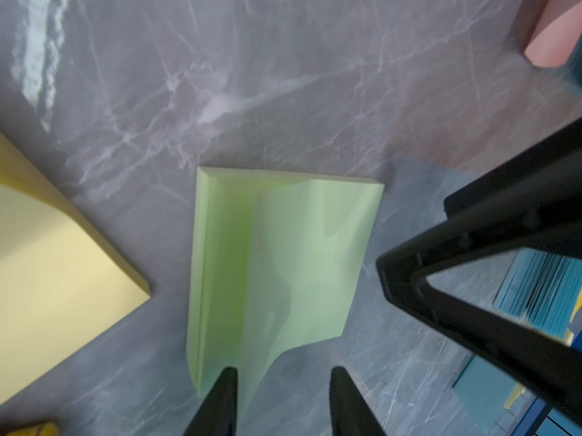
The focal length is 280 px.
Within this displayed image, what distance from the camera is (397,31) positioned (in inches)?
4.29

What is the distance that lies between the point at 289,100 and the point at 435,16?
0.071m

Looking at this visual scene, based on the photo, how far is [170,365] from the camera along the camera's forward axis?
115 mm

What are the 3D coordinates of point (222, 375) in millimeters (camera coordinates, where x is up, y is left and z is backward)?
(-46, 22, -86)

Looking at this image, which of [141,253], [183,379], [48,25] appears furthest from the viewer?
[183,379]

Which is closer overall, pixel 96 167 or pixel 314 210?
pixel 96 167

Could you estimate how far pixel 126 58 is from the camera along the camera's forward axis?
75 mm

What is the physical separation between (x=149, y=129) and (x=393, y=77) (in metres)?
0.094

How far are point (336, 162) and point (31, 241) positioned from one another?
0.102 meters

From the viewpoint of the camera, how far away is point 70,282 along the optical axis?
0.079 m

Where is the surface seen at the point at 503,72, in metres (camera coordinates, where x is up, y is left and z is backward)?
(0.068, -0.106, -0.144)

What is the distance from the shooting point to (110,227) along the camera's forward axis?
0.087 metres

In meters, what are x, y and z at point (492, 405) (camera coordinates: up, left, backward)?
(-0.139, -0.160, -0.223)

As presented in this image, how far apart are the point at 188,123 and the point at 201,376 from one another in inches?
3.38

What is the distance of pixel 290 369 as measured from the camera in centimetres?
15.1

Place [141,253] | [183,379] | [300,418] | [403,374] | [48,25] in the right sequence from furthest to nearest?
[403,374] > [300,418] > [183,379] > [141,253] > [48,25]

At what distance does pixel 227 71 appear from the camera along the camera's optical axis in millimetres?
87

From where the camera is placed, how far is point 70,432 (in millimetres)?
106

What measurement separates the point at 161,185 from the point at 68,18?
0.143 feet

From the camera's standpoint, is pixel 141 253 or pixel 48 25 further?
pixel 141 253

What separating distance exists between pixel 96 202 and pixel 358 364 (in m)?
0.169

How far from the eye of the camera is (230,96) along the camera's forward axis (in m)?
0.090

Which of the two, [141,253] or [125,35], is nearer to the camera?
[125,35]
